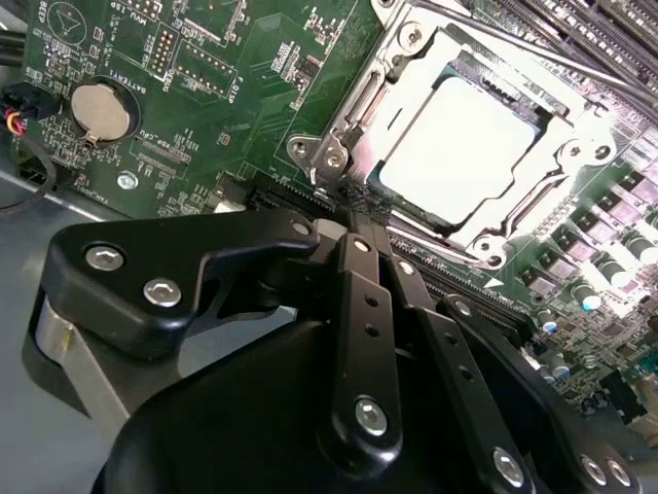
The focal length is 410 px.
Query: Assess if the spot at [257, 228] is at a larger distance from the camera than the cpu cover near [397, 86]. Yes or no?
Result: no
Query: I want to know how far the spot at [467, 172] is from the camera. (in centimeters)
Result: 14.4 centimeters
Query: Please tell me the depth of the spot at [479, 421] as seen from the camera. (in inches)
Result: 2.8 inches
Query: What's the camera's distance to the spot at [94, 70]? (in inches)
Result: 5.5 inches
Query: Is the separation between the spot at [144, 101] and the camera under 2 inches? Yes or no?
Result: no
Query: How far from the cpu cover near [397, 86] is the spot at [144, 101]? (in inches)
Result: 3.5 inches
